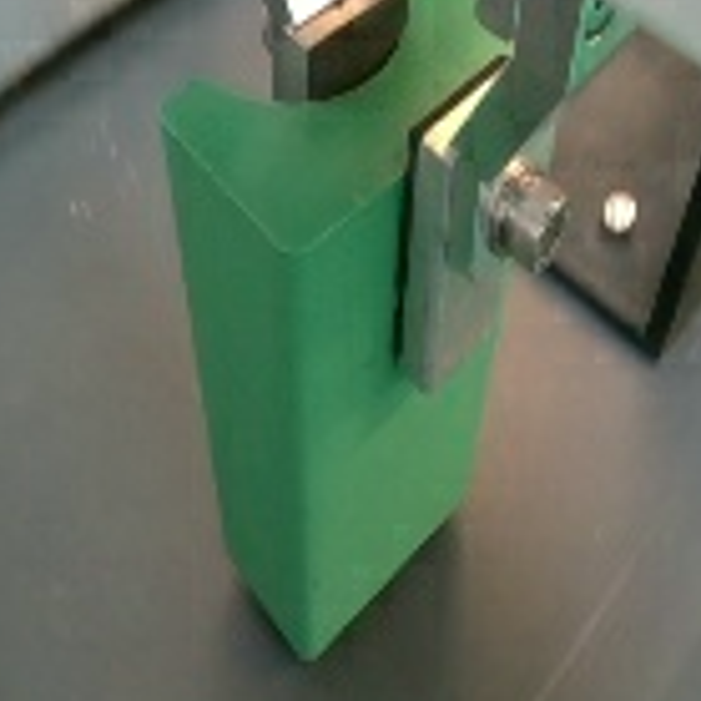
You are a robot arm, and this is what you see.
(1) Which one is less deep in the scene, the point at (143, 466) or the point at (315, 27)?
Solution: point at (315, 27)
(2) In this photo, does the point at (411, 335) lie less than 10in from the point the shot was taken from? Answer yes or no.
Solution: Yes.
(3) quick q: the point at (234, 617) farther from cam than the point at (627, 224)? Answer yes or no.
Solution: No.
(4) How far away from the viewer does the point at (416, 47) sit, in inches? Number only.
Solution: 6
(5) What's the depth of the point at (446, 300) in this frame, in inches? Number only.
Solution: 5
